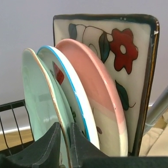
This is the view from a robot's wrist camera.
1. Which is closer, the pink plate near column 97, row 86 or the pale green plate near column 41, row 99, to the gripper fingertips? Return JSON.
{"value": "pink plate"}
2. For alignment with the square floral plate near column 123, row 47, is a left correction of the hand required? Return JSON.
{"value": false}
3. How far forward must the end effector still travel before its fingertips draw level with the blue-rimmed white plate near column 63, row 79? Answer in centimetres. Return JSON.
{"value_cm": 4.9}
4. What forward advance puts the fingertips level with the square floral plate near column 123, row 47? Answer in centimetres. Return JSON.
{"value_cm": 4.9}
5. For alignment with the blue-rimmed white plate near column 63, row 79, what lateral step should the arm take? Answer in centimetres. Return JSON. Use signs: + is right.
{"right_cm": -0.3}
